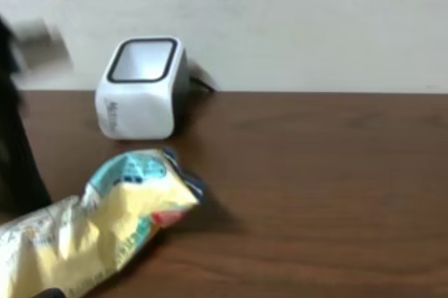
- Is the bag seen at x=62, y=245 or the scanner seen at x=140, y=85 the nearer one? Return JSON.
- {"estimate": "bag"}
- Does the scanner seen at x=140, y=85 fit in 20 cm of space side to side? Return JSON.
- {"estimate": true}
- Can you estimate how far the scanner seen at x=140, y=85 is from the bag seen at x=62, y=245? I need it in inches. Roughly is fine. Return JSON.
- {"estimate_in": 9}
